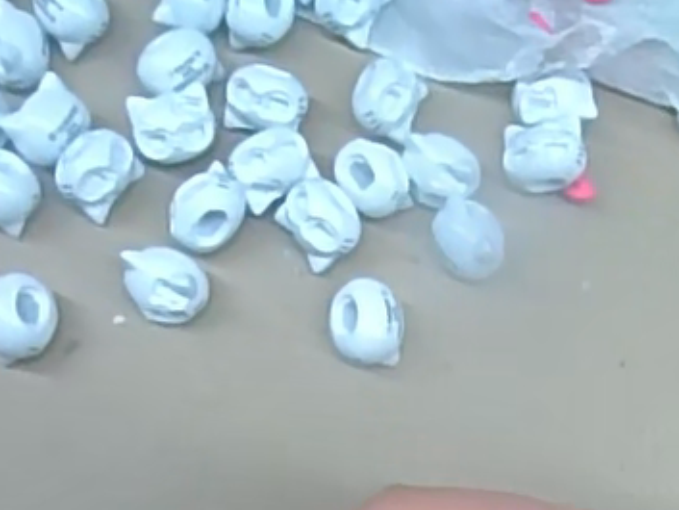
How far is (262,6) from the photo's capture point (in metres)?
0.380

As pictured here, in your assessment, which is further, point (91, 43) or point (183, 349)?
point (91, 43)

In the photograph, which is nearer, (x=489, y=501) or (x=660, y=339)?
(x=489, y=501)

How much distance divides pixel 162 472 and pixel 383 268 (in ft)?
0.307

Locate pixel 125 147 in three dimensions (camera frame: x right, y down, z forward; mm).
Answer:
(-67, -33, 363)

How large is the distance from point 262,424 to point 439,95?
126 mm

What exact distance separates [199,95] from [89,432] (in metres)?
0.112

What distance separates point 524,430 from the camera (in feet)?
1.112

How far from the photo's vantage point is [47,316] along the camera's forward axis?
0.346 m

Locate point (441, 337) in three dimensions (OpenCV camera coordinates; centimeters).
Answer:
(3.2, 2.6, 34.8)

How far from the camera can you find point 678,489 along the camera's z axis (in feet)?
1.076

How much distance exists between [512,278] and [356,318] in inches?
2.20

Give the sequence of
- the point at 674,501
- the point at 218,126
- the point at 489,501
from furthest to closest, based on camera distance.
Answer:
the point at 218,126
the point at 674,501
the point at 489,501

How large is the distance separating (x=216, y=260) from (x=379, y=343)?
0.061 meters

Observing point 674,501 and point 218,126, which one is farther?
point 218,126

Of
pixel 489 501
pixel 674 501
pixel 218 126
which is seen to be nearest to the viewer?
pixel 489 501

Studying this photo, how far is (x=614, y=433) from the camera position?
1.099ft

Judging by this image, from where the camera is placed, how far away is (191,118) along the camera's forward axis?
365 millimetres

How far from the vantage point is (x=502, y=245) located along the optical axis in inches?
13.68

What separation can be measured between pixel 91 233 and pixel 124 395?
56 mm

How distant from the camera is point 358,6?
0.381 m

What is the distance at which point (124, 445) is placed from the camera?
1.131ft

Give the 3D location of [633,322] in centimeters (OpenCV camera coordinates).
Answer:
(9.3, 2.1, 34.6)
